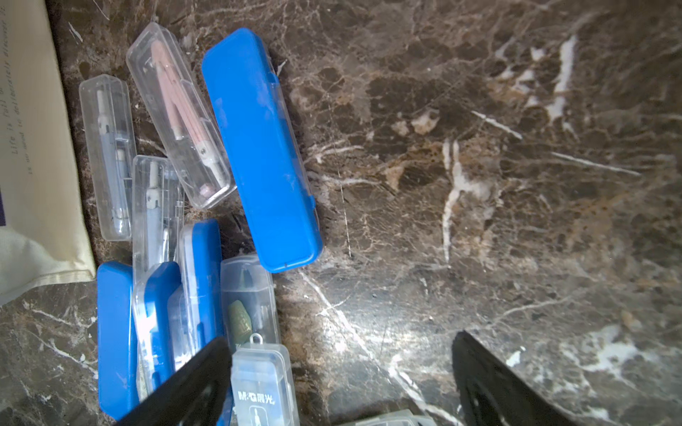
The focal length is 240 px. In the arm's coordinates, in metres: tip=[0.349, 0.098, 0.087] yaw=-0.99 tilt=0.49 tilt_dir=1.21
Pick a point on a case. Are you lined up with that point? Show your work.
Case: at (160, 70)
Where the gripper would land: (373, 280)
Error right in the picture ≈ -0.175 m
Error up in the picture ≈ 0.149 m
Picture right, in the arm's axes = (cos(yaw), sin(yaw)) = (cos(-0.99), sin(-0.99)) = (0.549, -0.836)
Picture up, in the arm's axes = (-sin(yaw), cos(yaw)) = (0.836, 0.549)
Move = error right * picture right + error up * picture up = -0.175 * (0.549, -0.836) + 0.149 * (0.836, 0.549) = (0.028, 0.228) m
Goal = tip + move = (0.349, 0.098) + (0.028, 0.228) = (0.377, 0.326) m
Distance to move = sqrt(0.028^2 + 0.228^2) = 0.230 m
Lined up (within 0.02 m)? 0.230 >= 0.02, so no
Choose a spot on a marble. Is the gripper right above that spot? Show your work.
Marble: at (488, 121)
Where the gripper would land: (373, 280)
Error right in the picture ≈ 0.066 m
Error up in the picture ≈ 0.095 m
Picture right, in the arm's axes = (cos(yaw), sin(yaw)) = (cos(-0.99), sin(-0.99)) = (0.549, -0.836)
Picture up, in the arm's axes = (-sin(yaw), cos(yaw)) = (0.836, 0.549)
Move = error right * picture right + error up * picture up = 0.066 * (0.549, -0.836) + 0.095 * (0.836, 0.549) = (0.116, -0.003) m
Goal = tip + move = (0.349, 0.098) + (0.116, -0.003) = (0.465, 0.095) m
Distance to move = sqrt(0.116^2 + (-0.003)^2) = 0.116 m
Lined up (within 0.02 m)? 0.116 >= 0.02, so no
